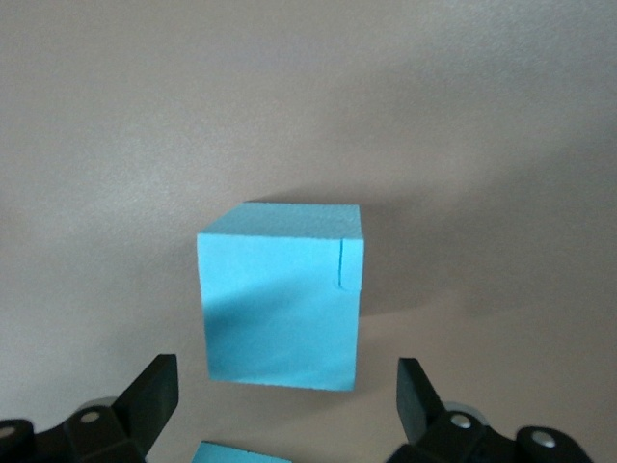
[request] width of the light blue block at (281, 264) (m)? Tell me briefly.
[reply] The physical width of the light blue block at (281, 264) comes out to 0.058 m.
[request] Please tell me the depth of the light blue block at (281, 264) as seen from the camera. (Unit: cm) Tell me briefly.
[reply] In camera coordinates, the light blue block at (281, 264) has a depth of 13.2 cm.
